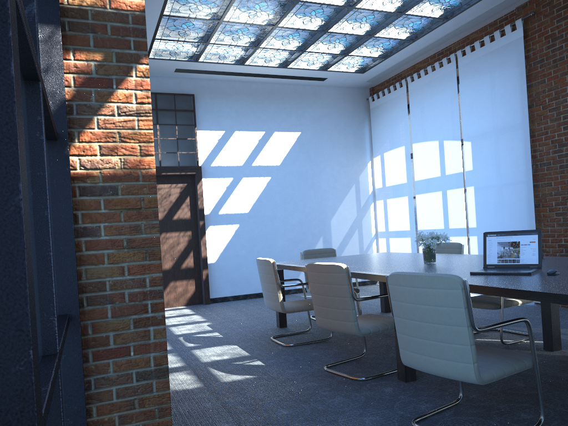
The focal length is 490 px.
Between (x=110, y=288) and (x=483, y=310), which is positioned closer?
(x=110, y=288)

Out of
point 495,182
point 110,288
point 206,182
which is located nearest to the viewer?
point 110,288

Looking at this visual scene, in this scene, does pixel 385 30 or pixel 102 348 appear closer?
pixel 102 348

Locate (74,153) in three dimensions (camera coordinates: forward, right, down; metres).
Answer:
(2.35, -1.00, -0.38)

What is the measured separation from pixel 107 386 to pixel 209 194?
21.5 feet

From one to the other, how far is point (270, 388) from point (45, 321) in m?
2.59

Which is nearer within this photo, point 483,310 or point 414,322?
point 414,322

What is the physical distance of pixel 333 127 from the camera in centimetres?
973

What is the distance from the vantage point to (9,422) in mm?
615

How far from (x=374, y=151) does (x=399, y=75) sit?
60.3 inches

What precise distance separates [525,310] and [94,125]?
18.6 feet

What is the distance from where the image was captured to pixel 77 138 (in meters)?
2.35

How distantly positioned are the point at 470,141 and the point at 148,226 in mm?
6225

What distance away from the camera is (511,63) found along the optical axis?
6.66 metres

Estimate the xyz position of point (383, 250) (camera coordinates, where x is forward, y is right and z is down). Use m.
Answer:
(9.80, 1.99, 0.36)

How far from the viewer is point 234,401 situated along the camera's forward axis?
351 centimetres

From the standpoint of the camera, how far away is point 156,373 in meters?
2.47

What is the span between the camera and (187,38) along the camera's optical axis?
6976 millimetres

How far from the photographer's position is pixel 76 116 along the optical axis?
92.6 inches

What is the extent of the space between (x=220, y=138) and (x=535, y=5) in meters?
5.21

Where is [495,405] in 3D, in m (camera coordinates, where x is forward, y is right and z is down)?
(3.13, 1.35, 1.10)

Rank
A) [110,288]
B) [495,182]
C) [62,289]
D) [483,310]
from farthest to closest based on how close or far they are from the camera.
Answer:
[495,182], [483,310], [110,288], [62,289]

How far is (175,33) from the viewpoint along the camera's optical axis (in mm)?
6782
